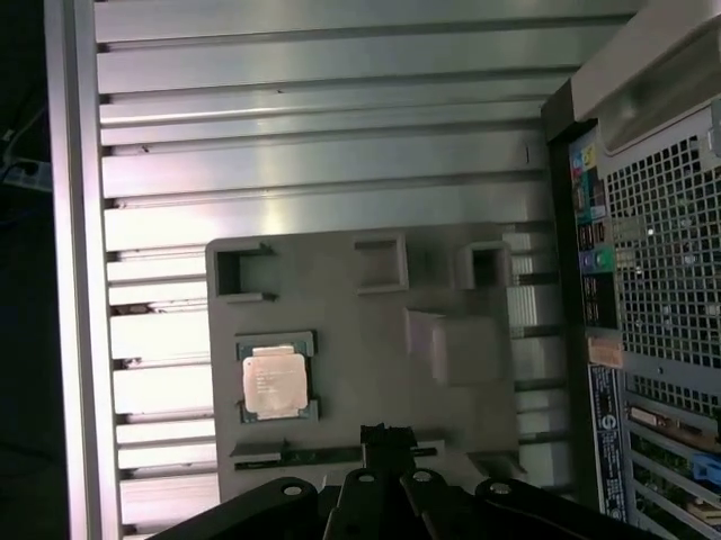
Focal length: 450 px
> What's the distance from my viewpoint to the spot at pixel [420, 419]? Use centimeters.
32.2 centimeters
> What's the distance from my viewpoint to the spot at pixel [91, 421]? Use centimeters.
32.1 centimeters
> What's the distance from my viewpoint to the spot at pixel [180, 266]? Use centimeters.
32.8 centimeters
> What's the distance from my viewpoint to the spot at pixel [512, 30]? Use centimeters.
34.2 centimeters
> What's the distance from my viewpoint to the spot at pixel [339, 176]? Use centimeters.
33.3 centimeters
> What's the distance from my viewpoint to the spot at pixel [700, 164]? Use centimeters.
20.5 centimeters
